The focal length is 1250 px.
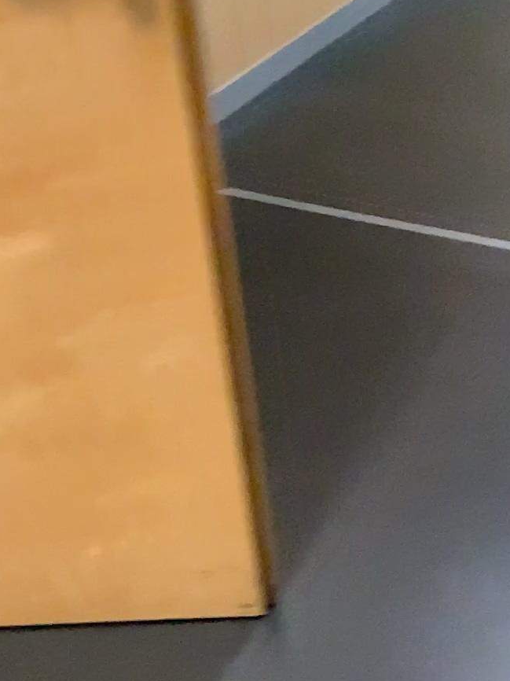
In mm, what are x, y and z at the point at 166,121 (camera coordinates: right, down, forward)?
(-91, -226, 1313)

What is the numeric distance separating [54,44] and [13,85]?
2.5 inches

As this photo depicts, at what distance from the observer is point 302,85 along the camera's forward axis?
3.23 meters

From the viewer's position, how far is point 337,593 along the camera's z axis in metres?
1.78

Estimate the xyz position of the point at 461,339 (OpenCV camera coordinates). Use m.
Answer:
(0.37, 0.00, 2.24)

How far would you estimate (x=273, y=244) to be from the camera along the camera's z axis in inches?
101

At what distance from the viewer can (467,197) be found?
2.66m

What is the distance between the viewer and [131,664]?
1.72m

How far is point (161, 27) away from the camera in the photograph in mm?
1256

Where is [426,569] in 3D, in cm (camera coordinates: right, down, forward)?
(25, 33, 180)

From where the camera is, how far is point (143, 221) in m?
1.39

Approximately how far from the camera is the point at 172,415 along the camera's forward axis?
1544mm

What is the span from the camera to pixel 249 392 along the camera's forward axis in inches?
84.8
